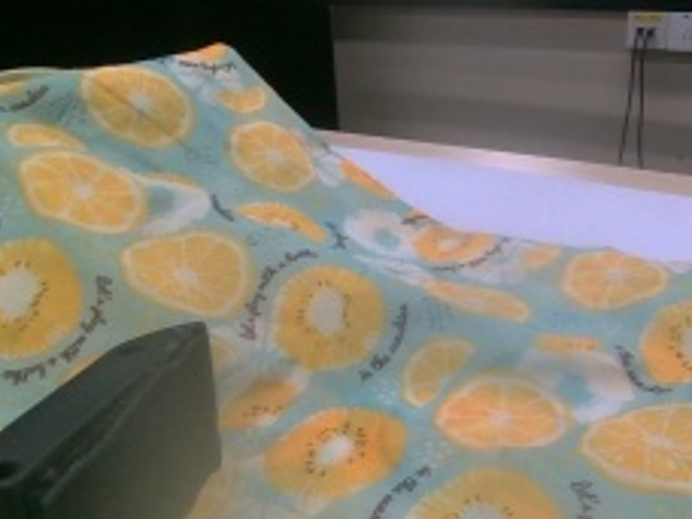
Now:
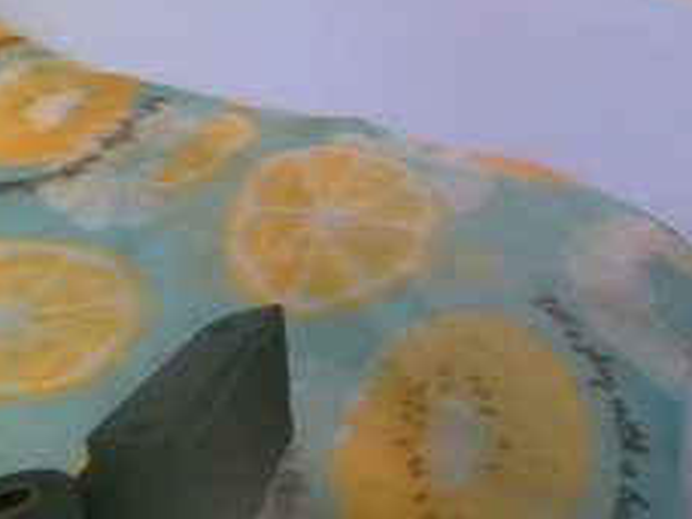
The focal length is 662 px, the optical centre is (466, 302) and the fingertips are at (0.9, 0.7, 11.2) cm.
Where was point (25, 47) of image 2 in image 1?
[428, 220]
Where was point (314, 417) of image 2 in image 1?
[625, 342]
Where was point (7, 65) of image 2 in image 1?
[422, 226]
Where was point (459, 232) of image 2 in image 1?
[681, 279]
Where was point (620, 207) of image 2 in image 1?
out of view
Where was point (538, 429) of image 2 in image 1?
out of view
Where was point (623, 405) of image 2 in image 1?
out of view
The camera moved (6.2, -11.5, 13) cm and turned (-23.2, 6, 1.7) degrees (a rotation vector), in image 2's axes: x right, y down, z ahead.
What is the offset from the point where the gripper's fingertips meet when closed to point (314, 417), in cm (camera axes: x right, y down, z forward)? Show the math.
In image 1: (625, 342)
Lens distortion: small
Without the rotation = (625, 342) rotated by (23.2, -6, -1.7) degrees = (557, 62)
Disparity in y = 62 - 417 = -355 px
Pixels from centre = 62 - 302 = -240 px
Depth = (focal length · move down - pixels from centre · move ahead) / disparity = (662 · (-11.5) - (-240) · 13) / (-355) = (-7613 - (-3120)) / (-355) = -4493 / (-355) = 12.7 cm
Right of the camera = (x - centre x) · depth / focal length = (314 - 466) · 12.7 / 662 = -2.9 cm
Down from the camera = (y - centre y) · depth / focal length = (417 - 302) · 12.7 / 662 = 2.2 cm
Offset = (right, down, depth) - fingertips = (-2.9, 2.2, 12.7) - (0.9, 0.7, 11.2) = (-3.8, 1.5, 1.5) cm
Between the fingers? no
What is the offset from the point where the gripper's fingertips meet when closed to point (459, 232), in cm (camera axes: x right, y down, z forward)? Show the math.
In image 1: (681, 279)
Lens distortion: small
Without the rotation = (681, 279) rotated by (23.2, -6, -1.7) degrees = (619, -11)
Disparity in y = -11 - 232 = -243 px
Pixels from centre = -11 - 302 = -313 px
Depth = (focal length · move down - pixels from centre · move ahead) / disparity = (662 · (-11.5) - (-313) · 13) / (-243) = (-7613 - (-4069)) / (-243) = -3544 / (-243) = 14.6 cm
Right of the camera = (x - centre x) · depth / focal length = (459 - 466) · 14.6 / 662 = -0.2 cm
Down from the camera = (y - centre y) · depth / focal length = (232 - 302) · 14.6 / 662 = -1.5 cm
Offset = (right, down, depth) - fingertips = (-0.2, -1.5, 14.6) - (0.9, 0.7, 11.2) = (-1.1, -2.2, 3.4) cm
Between the fingers? no
